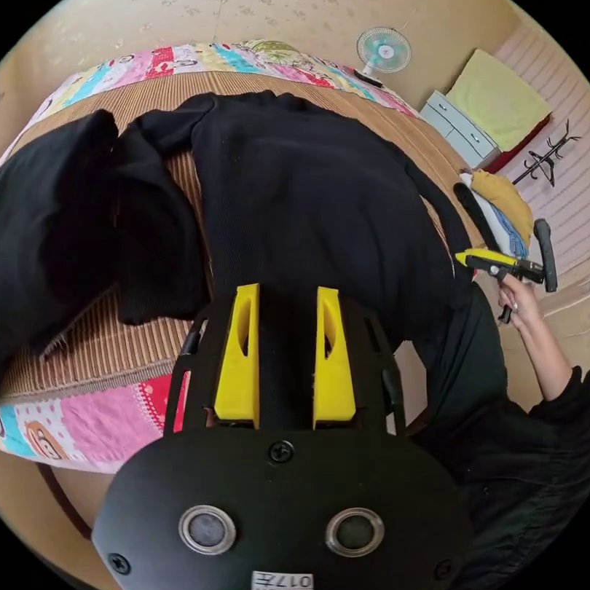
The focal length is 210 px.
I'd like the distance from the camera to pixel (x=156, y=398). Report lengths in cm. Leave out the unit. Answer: 15.2
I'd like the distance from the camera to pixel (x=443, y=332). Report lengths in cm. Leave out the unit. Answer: 42.4
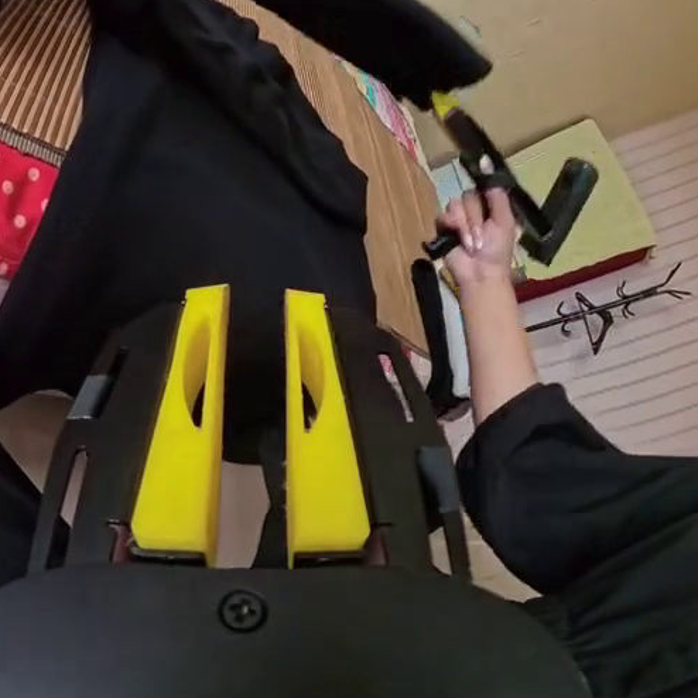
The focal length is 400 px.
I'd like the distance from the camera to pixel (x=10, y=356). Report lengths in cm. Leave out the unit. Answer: 19.5
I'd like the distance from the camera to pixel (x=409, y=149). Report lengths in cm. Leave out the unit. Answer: 141.1
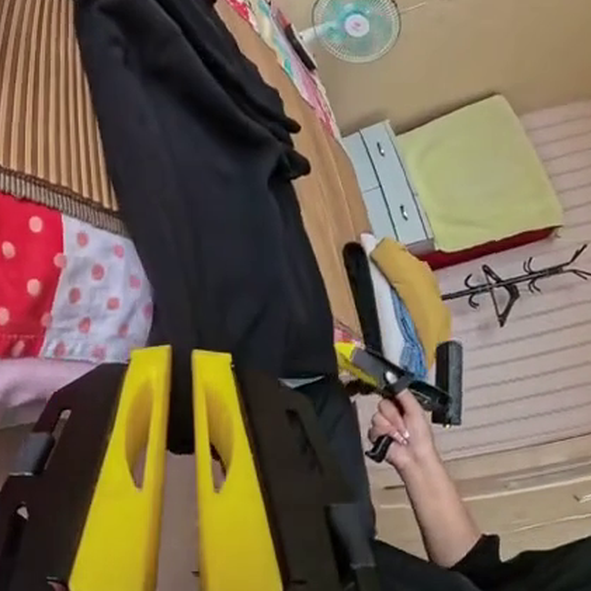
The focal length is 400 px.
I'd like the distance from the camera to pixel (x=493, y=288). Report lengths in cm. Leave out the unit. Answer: 254.4
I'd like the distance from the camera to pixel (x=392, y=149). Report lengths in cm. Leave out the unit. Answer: 256.5
